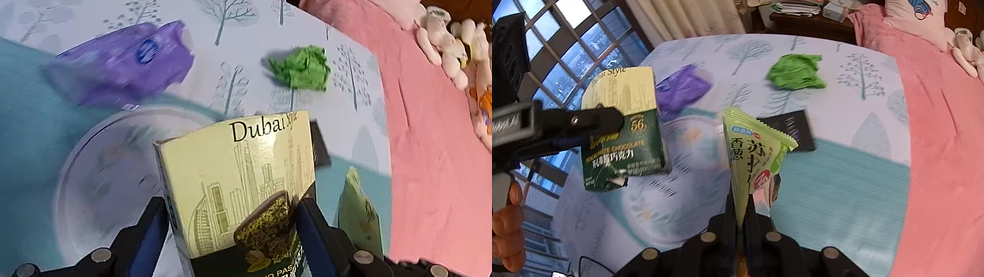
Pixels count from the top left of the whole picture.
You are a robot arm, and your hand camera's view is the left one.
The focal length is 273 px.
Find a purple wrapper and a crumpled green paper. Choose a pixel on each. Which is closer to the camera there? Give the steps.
Purple wrapper: pixel (124, 61), depth: about 20.5 cm
Crumpled green paper: pixel (303, 68), depth: about 31.4 cm
Depths: 20.5 < 31.4
Answer: purple wrapper
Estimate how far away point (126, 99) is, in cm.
25.7
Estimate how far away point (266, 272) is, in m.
0.111
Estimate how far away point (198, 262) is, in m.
0.097
